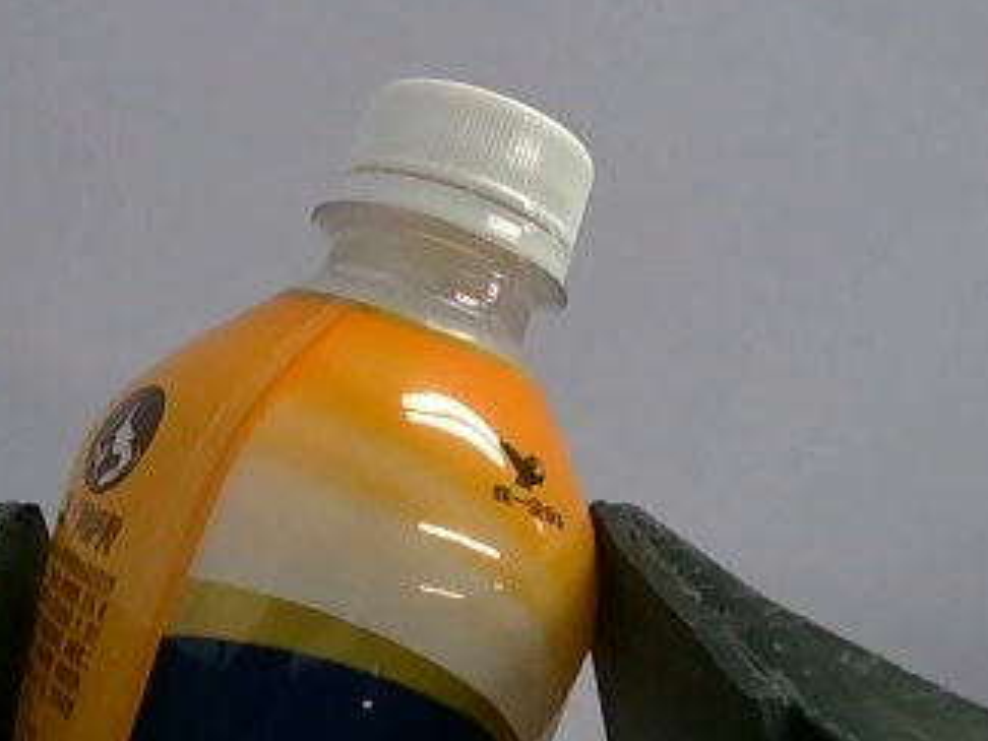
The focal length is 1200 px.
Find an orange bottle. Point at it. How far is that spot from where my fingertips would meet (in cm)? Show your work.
Where the fingertips would meet: pixel (312, 525), depth ≈ 14.9 cm
Orange bottle: pixel (291, 559), depth ≈ 10.7 cm
Ahead = object depth - fingertip depth = 10.7 - 14.9 = -4.2 cm
Right of the fingertips ≈ 0.0 cm
Down from the fingertips ≈ -0.2 cm
Total distance = √(ahead² + right² + down²) = √((-4.2)² + 0.0² + (-0.2)²) = 4.2 cm
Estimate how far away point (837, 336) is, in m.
0.604
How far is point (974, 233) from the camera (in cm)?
59.7
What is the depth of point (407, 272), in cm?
13.2
